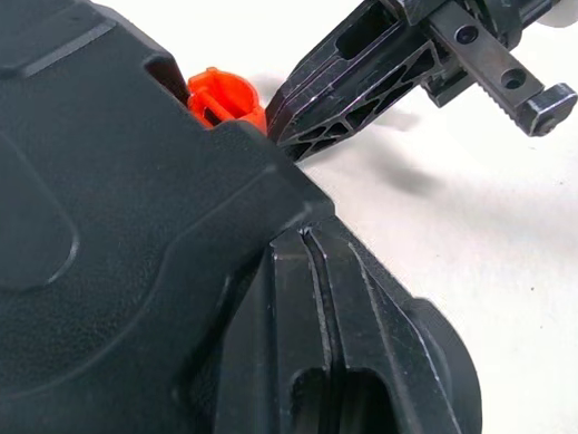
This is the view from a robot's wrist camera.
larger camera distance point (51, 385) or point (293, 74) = point (293, 74)
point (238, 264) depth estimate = 96 millimetres
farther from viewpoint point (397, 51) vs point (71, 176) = point (397, 51)
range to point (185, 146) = 111 millimetres
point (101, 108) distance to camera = 116 millimetres
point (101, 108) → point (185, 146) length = 27 millimetres
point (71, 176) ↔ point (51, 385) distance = 50 millimetres
